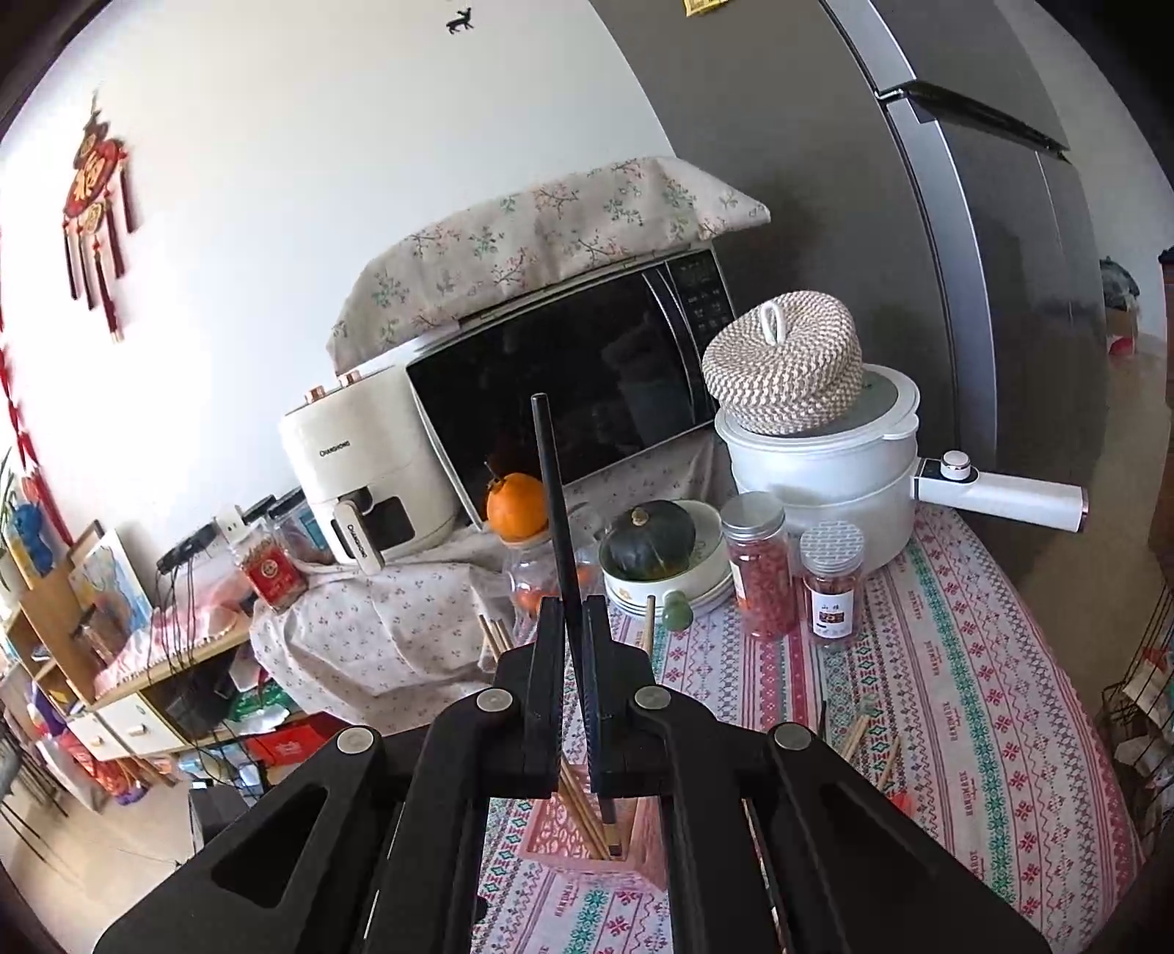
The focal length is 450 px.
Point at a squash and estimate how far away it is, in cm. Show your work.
Pixel: (650, 541)
Edges: (603, 541), (694, 541)
Size in pixels = 694 - 603 = 91 px
Real size ~ 10.4 cm
Distance from the camera = focal length * real size / size in pixels = 450 * 10.4 / 91 = 51.4 cm
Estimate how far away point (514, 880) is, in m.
0.271
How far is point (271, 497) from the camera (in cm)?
78.8
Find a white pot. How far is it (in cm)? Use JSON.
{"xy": [858, 468], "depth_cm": 34.8}
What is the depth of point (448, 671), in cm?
70.4
